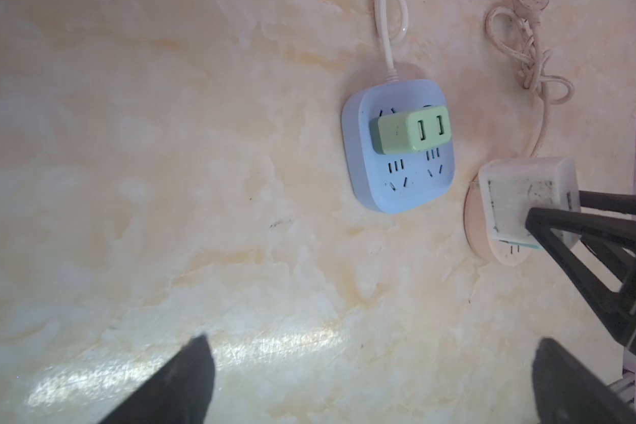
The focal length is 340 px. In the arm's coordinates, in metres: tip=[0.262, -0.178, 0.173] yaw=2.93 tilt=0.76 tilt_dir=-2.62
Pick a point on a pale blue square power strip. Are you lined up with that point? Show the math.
Pale blue square power strip: at (394, 181)
Going straight down, the gripper lands at: (221, 248)
Error right in the image ≈ 0.122 m
Error up in the image ≈ 0.041 m
Image right, in the arm's axes = (cos(yaw), sin(yaw)) = (cos(2.93), sin(2.93)) = (-0.978, 0.210)
Image up, in the arm's axes = (-sin(yaw), cos(yaw)) = (-0.210, -0.978)
Move = error right × image right + error up × image up = 0.122 × (-0.978, 0.210) + 0.041 × (-0.210, -0.978) = (-0.128, -0.014) m
Target = tip + move = (0.262, -0.178) + (-0.128, -0.014) = (0.134, -0.192) m
Distance to move = √((-0.128)² + (-0.014)²) = 0.129 m
Lined up (within 0.02 m)? 0.129 ≥ 0.02, so no
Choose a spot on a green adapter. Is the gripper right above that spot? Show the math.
Green adapter: at (414, 130)
Going straight down, the gripper lands at: (221, 248)
Error right in the image ≈ 0.102 m
Error up in the image ≈ 0.073 m
Image right, in the arm's axes = (cos(yaw), sin(yaw)) = (cos(2.93), sin(2.93)) = (-0.978, 0.210)
Image up, in the arm's axes = (-sin(yaw), cos(yaw)) = (-0.210, -0.978)
Move = error right × image right + error up × image up = 0.102 × (-0.978, 0.210) + 0.073 × (-0.210, -0.978) = (-0.115, -0.050) m
Target = tip + move = (0.262, -0.178) + (-0.115, -0.050) = (0.147, -0.228) m
Distance to move = √((-0.115)² + (-0.050)²) = 0.125 m
Lined up (within 0.02 m)? 0.125 ≥ 0.02, so no
